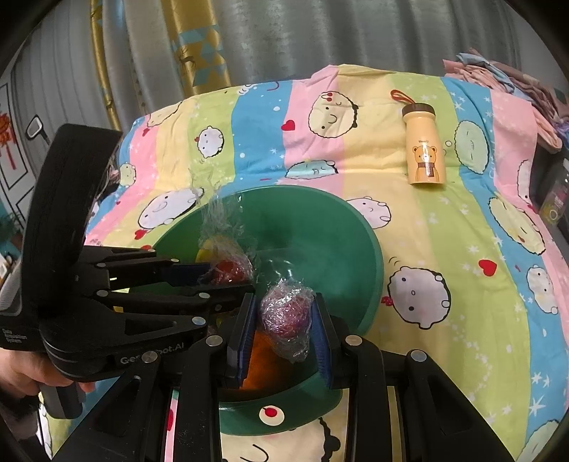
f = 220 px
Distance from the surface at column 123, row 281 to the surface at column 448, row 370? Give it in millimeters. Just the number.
261
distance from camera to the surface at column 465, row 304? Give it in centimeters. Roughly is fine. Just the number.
15
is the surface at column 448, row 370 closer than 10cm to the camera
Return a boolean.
False
